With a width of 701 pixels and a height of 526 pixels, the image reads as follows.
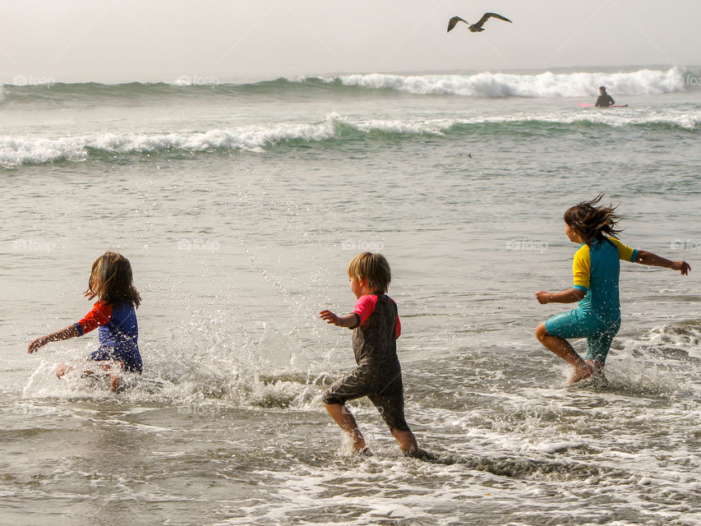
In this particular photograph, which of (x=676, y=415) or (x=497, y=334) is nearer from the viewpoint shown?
(x=676, y=415)

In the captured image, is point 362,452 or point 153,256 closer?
point 362,452

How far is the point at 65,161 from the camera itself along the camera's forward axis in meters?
37.8

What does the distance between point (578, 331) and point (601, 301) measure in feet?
1.00

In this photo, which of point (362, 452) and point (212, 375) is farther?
point (212, 375)

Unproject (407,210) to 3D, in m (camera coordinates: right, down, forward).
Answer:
(0.95, -0.87, 26.25)

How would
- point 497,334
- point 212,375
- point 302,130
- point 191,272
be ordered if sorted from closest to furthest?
point 212,375 < point 497,334 < point 191,272 < point 302,130

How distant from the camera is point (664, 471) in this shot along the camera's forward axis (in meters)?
8.30

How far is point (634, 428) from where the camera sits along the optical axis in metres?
9.70

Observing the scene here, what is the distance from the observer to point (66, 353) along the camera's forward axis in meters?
13.0

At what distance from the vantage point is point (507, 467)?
8494 mm

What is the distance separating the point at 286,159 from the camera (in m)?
41.7

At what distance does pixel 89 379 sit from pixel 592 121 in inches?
1855

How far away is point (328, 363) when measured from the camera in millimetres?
12703

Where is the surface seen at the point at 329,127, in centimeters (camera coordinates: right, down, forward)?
(-63, -414, 4809)

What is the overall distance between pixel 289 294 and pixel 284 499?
8.67m

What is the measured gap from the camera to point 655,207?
1107 inches

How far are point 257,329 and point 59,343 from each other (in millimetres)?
1763

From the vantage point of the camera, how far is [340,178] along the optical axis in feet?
113

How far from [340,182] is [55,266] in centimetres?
1569

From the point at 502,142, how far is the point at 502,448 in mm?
38778

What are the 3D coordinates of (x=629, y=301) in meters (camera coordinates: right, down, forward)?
(2.92, 0.40, 16.41)

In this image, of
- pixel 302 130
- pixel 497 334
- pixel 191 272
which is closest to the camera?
pixel 497 334
